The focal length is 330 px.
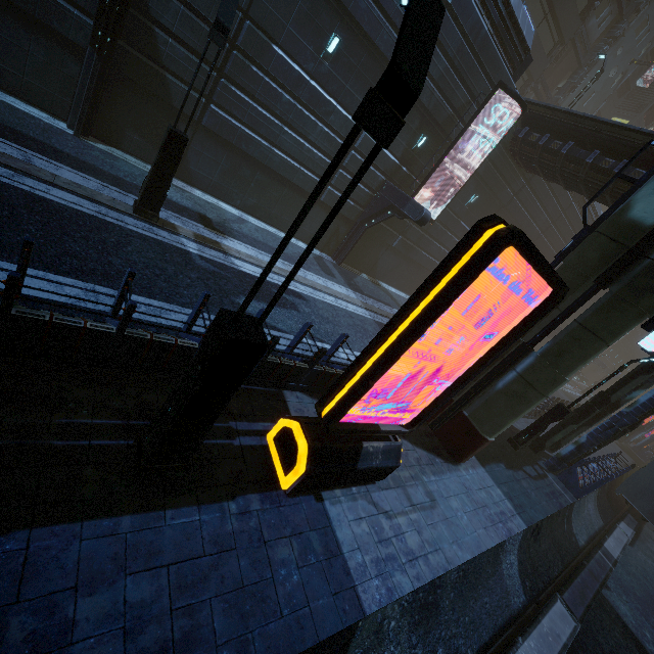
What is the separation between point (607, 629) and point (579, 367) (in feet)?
27.3

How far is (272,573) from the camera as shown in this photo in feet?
13.8

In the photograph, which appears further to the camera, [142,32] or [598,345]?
[142,32]

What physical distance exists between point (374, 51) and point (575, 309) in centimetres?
1241

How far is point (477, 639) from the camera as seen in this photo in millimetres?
6531

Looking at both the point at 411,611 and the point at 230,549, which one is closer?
the point at 230,549

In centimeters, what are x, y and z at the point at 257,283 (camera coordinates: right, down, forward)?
(-67, -41, 312)

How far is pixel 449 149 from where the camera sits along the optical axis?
1655 centimetres

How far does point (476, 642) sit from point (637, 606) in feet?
33.7

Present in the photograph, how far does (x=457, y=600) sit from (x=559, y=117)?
68.0 ft

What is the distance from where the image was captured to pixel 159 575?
3.51 meters

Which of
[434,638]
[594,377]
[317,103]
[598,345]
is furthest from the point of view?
[594,377]

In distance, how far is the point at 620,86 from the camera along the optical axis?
3725cm

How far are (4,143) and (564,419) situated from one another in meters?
20.2

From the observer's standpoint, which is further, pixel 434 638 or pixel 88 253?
pixel 88 253

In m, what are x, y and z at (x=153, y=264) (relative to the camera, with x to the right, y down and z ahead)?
(-4.12, -1.50, 7.79)

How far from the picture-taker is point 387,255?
20688 mm

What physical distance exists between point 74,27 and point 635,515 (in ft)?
103

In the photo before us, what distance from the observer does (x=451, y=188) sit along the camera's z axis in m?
19.1

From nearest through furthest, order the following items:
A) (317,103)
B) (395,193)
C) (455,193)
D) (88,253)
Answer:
1. (88,253)
2. (317,103)
3. (395,193)
4. (455,193)

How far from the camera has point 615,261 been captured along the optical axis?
7375 millimetres

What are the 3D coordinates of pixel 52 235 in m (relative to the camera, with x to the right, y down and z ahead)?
(-5.42, -1.81, 6.46)

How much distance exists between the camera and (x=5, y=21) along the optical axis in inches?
358
